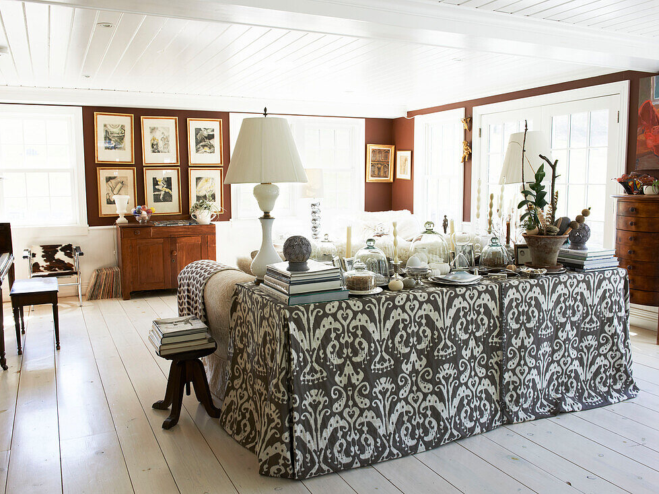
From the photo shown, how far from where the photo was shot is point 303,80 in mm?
6046

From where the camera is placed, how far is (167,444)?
9.69 feet

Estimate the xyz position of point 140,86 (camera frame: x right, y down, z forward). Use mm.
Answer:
(-2219, -1884, 6326)

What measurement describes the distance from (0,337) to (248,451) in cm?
255

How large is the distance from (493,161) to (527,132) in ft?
9.42

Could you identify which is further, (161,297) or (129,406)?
(161,297)

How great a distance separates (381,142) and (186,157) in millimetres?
3130

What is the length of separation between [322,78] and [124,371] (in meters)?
3.63

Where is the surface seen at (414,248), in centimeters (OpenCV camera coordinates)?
(54, 1, 349)

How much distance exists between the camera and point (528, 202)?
137 inches

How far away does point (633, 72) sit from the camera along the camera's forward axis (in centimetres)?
520

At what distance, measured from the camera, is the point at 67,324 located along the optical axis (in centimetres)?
554

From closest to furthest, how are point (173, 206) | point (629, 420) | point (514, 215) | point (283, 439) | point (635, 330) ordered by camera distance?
point (283, 439), point (629, 420), point (635, 330), point (514, 215), point (173, 206)

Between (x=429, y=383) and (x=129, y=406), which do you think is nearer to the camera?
(x=429, y=383)

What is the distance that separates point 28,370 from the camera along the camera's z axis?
4185mm

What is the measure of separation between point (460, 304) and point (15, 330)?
4.00m

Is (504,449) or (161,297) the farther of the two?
(161,297)

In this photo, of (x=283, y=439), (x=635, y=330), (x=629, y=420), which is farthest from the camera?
(x=635, y=330)

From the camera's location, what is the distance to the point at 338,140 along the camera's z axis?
27.9 ft

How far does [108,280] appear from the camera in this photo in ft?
22.5

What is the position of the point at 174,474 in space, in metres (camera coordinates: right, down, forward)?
(-0.76, 1.11, 2.64)

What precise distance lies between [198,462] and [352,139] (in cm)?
658

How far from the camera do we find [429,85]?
643cm
